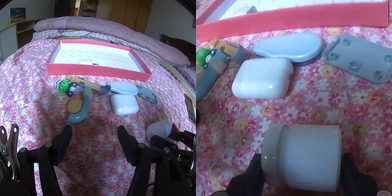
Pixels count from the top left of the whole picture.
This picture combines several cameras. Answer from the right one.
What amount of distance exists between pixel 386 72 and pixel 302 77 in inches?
2.98

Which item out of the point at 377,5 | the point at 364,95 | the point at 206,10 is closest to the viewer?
the point at 364,95

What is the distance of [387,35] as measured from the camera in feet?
0.601

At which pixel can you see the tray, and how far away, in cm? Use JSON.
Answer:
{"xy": [290, 22], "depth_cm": 22.1}

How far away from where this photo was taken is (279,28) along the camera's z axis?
23.3cm

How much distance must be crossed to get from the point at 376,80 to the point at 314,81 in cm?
5.4

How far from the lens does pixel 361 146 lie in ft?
0.418

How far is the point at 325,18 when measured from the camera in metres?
0.202

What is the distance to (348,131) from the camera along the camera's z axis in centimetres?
13.6

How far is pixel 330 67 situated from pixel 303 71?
2.6 centimetres

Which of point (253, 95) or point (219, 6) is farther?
point (219, 6)

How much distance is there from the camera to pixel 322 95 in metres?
0.162

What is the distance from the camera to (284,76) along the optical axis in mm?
165

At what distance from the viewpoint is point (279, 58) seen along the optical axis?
0.178 m

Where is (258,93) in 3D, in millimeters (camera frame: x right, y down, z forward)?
(-30, -4, 166)

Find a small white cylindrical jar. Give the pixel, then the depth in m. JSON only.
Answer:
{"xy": [303, 158], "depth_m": 0.098}

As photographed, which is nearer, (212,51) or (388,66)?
(388,66)

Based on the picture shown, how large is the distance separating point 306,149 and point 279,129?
21 millimetres

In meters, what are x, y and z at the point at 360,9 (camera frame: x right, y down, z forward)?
(0.067, -0.092, 0.180)
